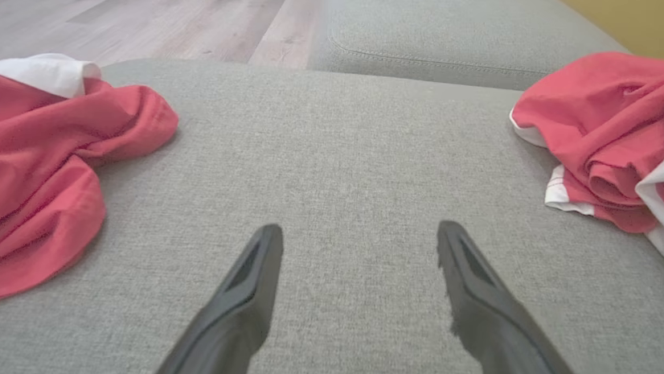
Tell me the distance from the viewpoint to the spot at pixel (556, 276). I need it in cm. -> 19.5 cm
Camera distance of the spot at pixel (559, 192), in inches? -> 9.2 in
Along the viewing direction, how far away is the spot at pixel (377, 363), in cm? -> 16.1 cm
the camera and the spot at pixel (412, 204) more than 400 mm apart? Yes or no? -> No
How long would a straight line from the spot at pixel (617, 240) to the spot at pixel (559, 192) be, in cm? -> 4.2 cm
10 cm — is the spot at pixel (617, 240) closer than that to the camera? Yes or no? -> No
